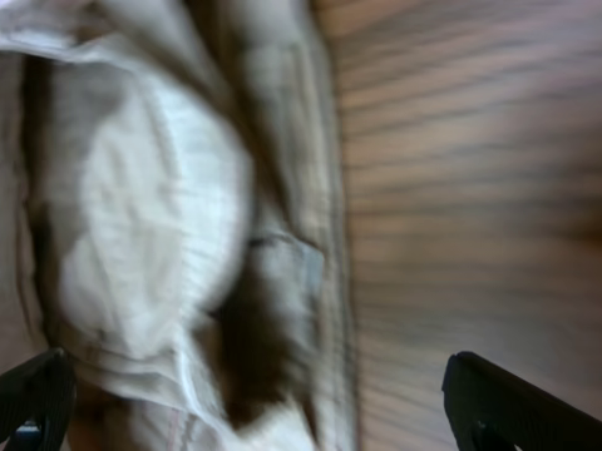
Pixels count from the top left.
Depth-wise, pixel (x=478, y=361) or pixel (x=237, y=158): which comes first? pixel (x=478, y=361)
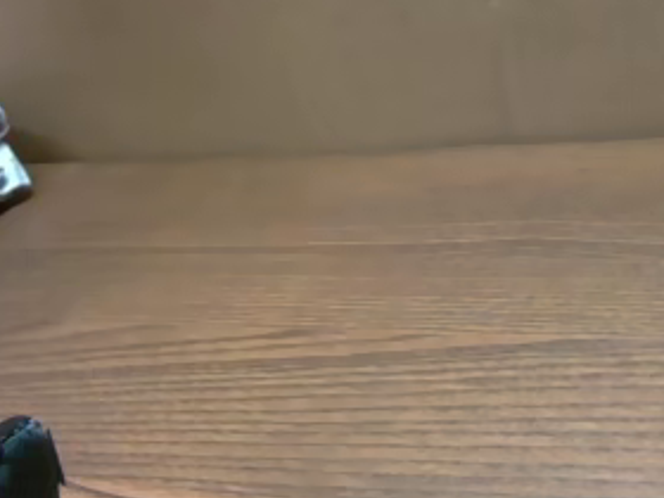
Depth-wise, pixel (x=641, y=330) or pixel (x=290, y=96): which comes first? pixel (x=641, y=330)
